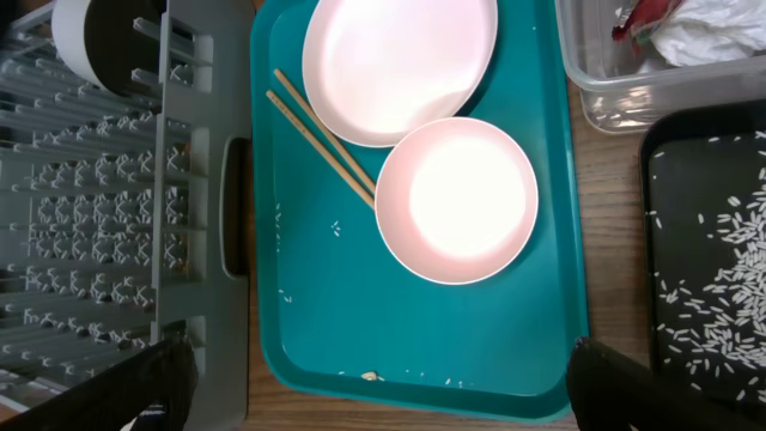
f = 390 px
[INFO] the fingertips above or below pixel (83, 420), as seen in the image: above
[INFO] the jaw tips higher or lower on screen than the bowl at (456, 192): lower
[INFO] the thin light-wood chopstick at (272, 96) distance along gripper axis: 36 cm
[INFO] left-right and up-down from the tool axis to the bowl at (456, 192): 6 cm right; 5 cm down
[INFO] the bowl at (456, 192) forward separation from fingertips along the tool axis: 23 cm
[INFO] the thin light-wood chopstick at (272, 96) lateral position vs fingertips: 12 cm left
